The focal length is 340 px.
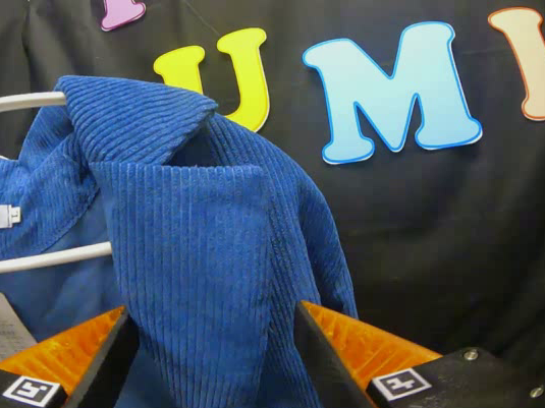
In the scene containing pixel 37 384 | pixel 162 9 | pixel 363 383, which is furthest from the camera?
pixel 162 9

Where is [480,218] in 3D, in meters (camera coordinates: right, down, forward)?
(0.513, 0.058, 0.684)

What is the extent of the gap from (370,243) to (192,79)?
0.689 meters

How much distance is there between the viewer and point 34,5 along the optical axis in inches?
33.93

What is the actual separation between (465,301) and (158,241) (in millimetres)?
902

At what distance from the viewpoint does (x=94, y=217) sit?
162 mm

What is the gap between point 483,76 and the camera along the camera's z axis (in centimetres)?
58.7

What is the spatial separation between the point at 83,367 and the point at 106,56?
114.1 cm

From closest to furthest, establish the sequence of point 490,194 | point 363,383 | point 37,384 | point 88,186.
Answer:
1. point 37,384
2. point 363,383
3. point 88,186
4. point 490,194

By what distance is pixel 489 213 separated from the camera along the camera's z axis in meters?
0.673

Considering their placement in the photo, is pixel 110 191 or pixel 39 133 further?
pixel 39 133

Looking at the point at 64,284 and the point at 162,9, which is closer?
the point at 64,284

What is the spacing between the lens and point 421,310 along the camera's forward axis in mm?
795

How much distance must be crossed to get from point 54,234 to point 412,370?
0.186 meters

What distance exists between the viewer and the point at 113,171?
123 millimetres

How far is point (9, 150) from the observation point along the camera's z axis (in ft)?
3.115

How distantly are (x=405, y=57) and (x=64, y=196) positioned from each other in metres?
0.738

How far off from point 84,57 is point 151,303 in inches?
46.34

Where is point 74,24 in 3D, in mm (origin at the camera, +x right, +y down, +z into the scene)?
(-711, -746, 868)

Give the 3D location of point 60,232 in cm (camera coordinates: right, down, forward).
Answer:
(-11.8, 2.2, 15.7)

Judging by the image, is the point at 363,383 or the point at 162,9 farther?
the point at 162,9

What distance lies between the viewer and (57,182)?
15.6 cm

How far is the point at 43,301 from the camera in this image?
159 mm
